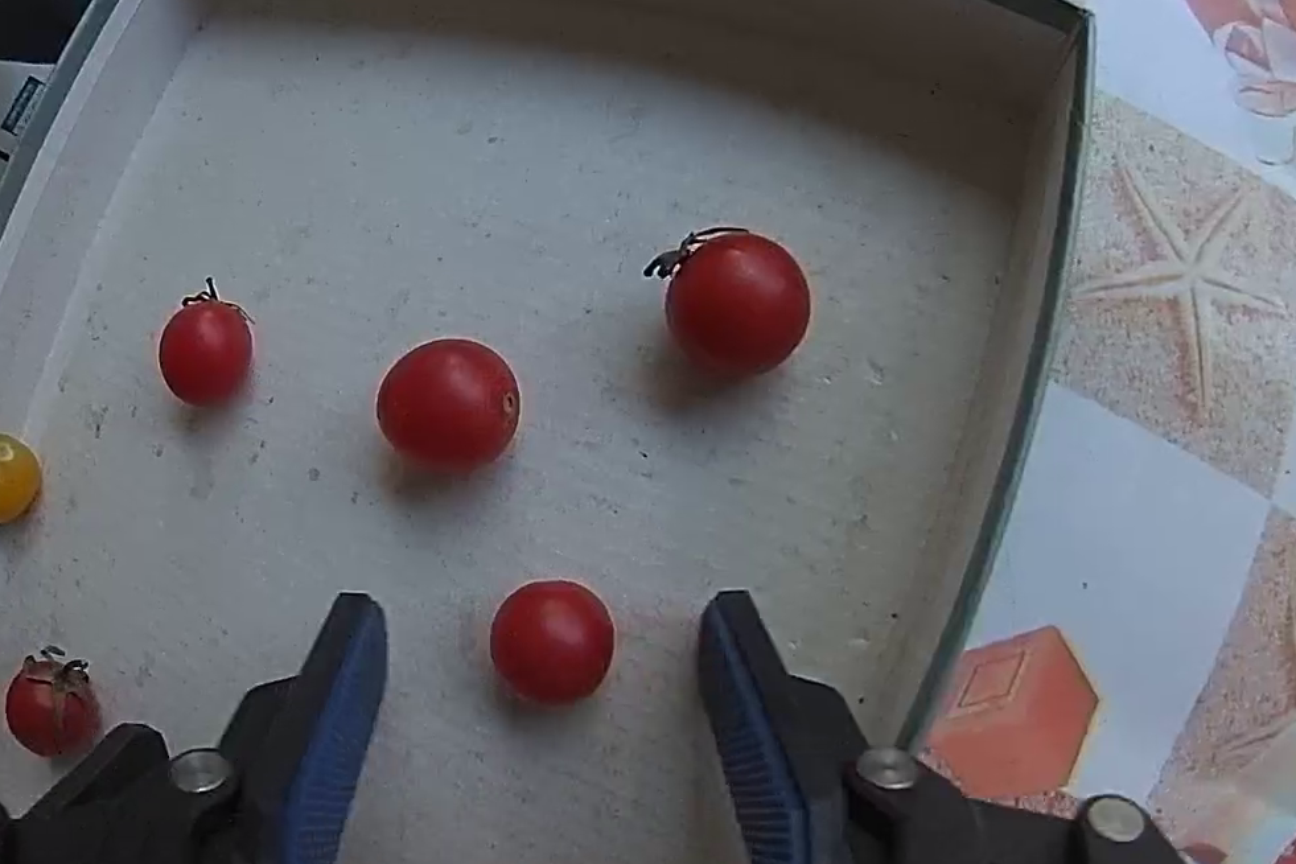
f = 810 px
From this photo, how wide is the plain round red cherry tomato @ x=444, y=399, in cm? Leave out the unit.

2.4

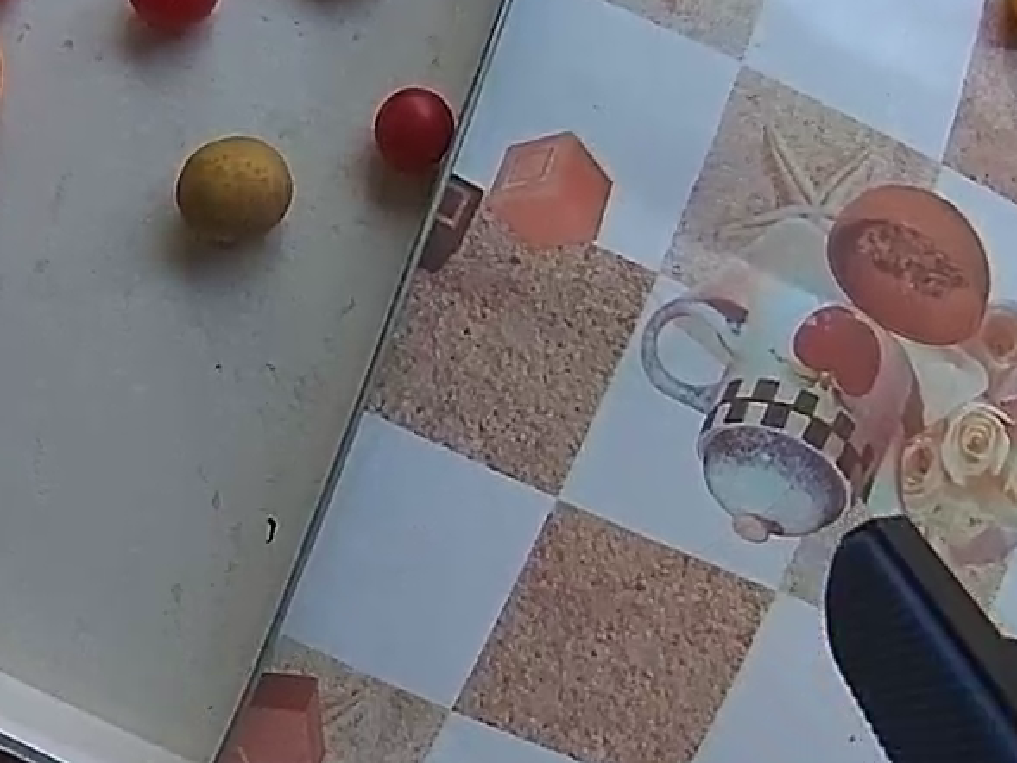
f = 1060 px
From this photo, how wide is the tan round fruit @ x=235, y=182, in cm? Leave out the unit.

2.8

